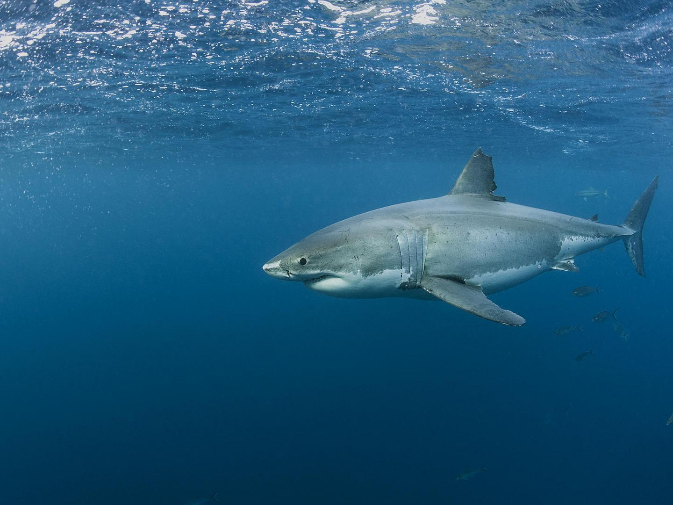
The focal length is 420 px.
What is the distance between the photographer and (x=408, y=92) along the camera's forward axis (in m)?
14.8

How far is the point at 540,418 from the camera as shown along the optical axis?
1380cm

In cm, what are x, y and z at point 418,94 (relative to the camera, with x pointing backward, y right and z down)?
(-1509, 297, -566)

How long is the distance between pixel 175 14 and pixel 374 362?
13.4m

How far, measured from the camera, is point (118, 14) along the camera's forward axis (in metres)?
8.34

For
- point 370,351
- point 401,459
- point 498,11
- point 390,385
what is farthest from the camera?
point 370,351

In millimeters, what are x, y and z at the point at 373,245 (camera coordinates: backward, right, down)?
(-3909, 347, -66)

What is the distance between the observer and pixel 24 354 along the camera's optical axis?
77.8 feet

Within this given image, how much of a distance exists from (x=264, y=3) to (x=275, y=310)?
19.6 m

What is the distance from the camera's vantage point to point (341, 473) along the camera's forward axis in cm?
1129

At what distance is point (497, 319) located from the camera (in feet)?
10.6

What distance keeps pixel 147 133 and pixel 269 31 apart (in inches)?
625

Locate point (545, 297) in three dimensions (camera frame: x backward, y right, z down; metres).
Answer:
(-23.62, 11.96, 2.56)

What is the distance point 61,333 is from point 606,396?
29.7 metres

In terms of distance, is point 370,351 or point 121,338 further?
point 121,338

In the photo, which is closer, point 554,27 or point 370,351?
point 554,27

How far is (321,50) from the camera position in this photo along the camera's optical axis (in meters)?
10.6

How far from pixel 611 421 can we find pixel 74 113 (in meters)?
23.1

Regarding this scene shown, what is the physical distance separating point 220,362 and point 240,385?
2.79 m

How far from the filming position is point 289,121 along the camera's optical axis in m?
20.1

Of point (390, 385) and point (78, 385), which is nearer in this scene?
point (390, 385)

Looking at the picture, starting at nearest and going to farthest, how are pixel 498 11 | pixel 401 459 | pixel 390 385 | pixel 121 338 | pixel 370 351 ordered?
pixel 498 11 → pixel 401 459 → pixel 390 385 → pixel 370 351 → pixel 121 338

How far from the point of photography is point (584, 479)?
12.1m
